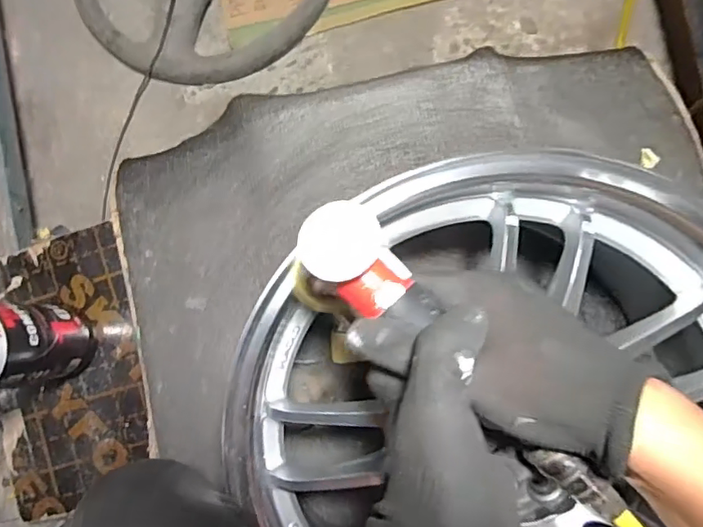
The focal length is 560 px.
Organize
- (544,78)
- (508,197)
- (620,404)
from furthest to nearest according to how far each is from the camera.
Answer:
(544,78)
(508,197)
(620,404)

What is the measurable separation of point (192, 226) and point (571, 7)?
25.19 inches

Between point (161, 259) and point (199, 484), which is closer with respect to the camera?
point (199, 484)

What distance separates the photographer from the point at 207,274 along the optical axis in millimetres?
591

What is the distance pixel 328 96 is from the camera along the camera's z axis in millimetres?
639

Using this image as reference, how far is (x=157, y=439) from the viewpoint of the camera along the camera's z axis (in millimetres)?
569

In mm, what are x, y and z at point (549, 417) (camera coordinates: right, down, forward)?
(84, 69, 269)

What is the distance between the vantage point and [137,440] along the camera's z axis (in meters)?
0.58

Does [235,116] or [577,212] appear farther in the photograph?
[235,116]

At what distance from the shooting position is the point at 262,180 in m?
0.60

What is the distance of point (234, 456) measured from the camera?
39.3 cm

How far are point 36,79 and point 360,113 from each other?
0.56m

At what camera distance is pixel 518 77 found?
66.8 centimetres

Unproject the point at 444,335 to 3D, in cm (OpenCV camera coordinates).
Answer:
(3.8, 3.3, 26.4)

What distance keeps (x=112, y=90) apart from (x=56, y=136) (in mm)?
111

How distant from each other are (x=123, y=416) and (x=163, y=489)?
317mm

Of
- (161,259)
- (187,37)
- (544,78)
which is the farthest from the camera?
(187,37)

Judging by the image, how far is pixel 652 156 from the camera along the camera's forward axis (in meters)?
0.64

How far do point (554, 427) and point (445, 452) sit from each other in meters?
0.06

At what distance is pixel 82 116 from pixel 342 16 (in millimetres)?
414

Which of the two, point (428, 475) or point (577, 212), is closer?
point (428, 475)

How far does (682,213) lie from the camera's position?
1.444 feet

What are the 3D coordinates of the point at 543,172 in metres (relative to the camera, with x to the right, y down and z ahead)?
(0.129, -0.064, 0.436)
